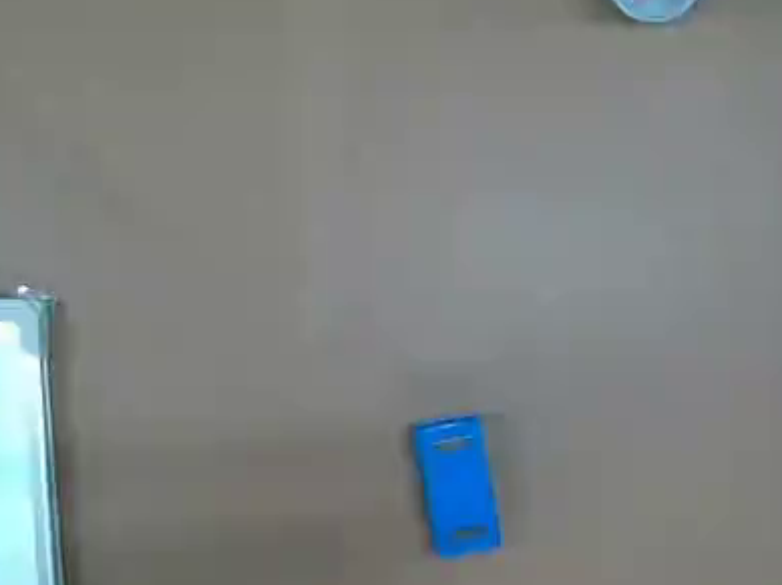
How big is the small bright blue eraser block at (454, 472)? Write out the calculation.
True span ≈ 10.8 cm
Opposite edges: (444, 419), (470, 551)
Span in the image = sqrt((470 - 444)^2 + (551 - 419)^2) = 135 px
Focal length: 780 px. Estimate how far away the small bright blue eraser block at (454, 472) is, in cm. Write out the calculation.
Distance from the camera = focal length * true span / span in the image = 780 * 10.8 / 135 = 62.4 cm
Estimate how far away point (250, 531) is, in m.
0.646
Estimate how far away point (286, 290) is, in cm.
63.1
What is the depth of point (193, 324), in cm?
63.1
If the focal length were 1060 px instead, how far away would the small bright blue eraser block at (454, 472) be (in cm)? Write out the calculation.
Distance from the camera = focal length * true span / span in the image = 1060 * 10.8 / 135 = 84.8 cm
